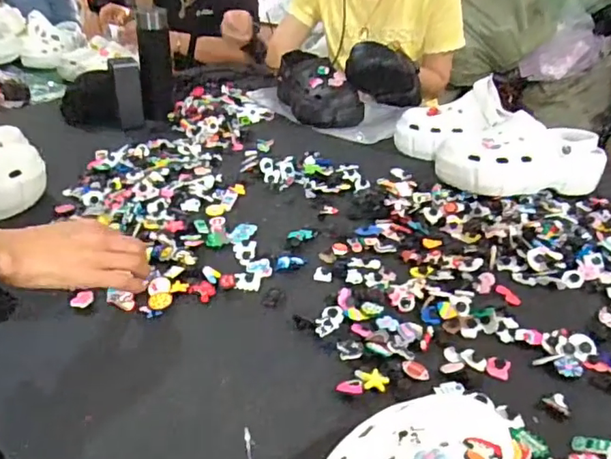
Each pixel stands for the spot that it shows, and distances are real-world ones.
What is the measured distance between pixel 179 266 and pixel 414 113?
0.527 meters

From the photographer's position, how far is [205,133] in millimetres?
1027

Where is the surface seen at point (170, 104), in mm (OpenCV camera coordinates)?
(-275, -254, 1114)

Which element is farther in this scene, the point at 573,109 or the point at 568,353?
the point at 573,109

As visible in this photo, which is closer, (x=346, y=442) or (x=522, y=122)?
(x=346, y=442)

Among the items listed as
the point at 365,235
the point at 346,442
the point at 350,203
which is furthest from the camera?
the point at 350,203

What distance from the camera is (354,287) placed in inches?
24.45

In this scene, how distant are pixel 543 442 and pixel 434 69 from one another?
1116mm

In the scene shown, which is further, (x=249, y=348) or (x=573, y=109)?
(x=573, y=109)

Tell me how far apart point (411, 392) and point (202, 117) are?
762 millimetres

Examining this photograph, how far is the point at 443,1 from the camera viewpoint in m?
1.286

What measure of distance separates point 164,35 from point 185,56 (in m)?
0.628

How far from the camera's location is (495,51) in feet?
7.781

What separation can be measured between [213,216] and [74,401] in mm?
346

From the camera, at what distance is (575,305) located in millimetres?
621

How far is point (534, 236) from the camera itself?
71.8 centimetres

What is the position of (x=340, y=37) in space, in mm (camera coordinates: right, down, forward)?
(90, -490, 1395)

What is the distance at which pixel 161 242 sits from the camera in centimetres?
69.7

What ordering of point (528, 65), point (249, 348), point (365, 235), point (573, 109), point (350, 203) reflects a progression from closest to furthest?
point (249, 348), point (365, 235), point (350, 203), point (573, 109), point (528, 65)

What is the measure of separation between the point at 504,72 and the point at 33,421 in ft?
8.135

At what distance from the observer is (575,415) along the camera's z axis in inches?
18.89

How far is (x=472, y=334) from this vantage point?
0.573 metres

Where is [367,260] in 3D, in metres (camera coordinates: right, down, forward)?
(0.078, 0.039, 0.681)
